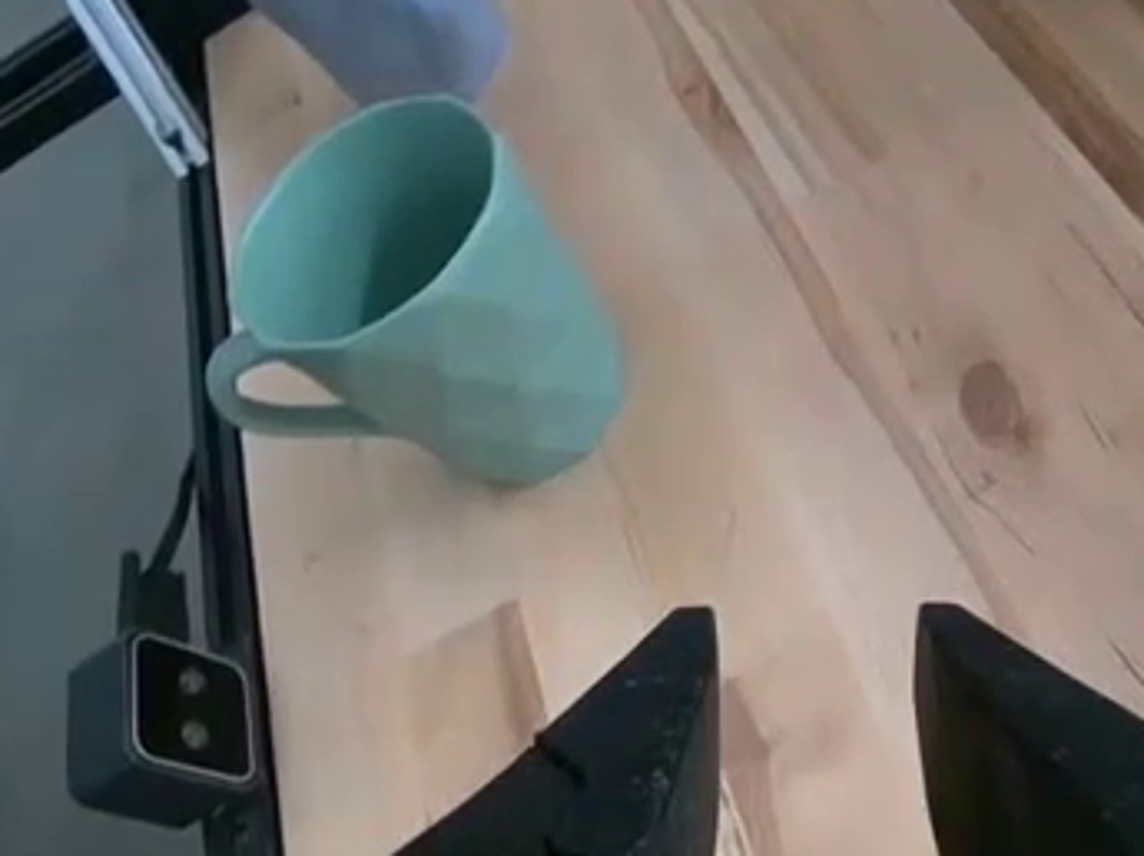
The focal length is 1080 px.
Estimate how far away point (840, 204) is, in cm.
36.6
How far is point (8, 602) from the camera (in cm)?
188.8
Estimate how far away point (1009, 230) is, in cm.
33.5
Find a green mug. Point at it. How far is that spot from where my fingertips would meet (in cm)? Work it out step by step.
Where the fingertips would meet: pixel (823, 654), depth ≈ 10.9 cm
Green mug: pixel (406, 230), depth ≈ 34.1 cm
Forward = object depth − fingertip depth = 34.1 − 10.9 = 23.2 cm
Right of the fingertips ≈ -11.0 cm
Down from the fingertips ≈ -9.4 cm
Total distance = √(forward² + right² + down²) = √(23.2² + (-11.0)² + (-9.4)²) = 27.3 cm
